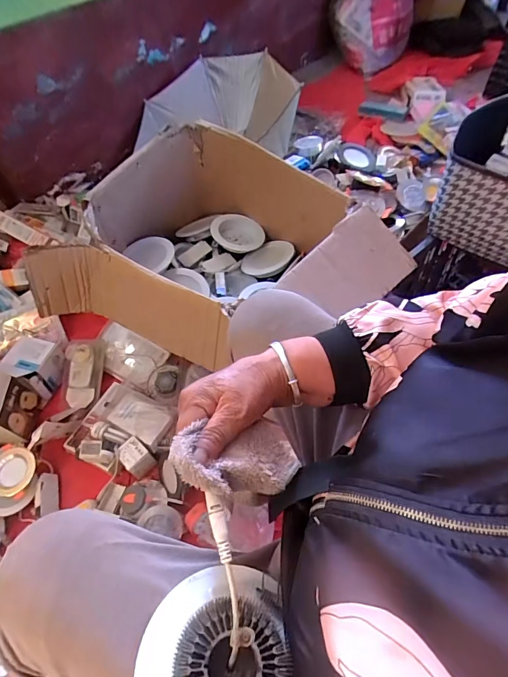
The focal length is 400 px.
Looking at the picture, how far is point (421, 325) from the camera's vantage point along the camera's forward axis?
14.41 inches

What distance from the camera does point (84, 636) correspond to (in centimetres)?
29.9

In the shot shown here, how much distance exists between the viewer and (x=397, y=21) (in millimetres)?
1965

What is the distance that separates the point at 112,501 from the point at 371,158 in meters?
0.984

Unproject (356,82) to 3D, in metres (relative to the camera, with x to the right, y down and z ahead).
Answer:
(0.518, -1.299, 2.029)

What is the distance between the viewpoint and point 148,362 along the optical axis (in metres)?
0.967

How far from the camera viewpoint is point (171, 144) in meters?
0.964

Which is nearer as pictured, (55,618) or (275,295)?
(55,618)

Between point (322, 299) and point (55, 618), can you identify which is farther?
point (322, 299)

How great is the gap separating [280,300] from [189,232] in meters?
0.672

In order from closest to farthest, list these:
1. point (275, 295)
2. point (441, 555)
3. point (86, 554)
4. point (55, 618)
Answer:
1. point (441, 555)
2. point (55, 618)
3. point (86, 554)
4. point (275, 295)

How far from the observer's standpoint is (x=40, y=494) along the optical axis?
79.3cm

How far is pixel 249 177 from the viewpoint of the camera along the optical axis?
112.5 centimetres

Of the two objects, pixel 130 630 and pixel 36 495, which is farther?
pixel 36 495

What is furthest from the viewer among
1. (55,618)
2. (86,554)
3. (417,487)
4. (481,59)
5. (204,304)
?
(481,59)

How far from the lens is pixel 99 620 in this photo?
0.305 m

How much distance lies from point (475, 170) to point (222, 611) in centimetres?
74.8

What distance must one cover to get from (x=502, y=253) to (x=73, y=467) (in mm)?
959

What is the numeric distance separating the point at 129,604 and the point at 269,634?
0.119 m

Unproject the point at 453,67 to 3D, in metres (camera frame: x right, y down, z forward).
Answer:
(0.993, -1.349, 1.994)

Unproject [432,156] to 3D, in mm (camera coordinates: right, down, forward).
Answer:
(664, -677, 1488)

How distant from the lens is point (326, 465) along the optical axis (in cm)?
31.8

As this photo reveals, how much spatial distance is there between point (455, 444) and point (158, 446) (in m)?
0.700
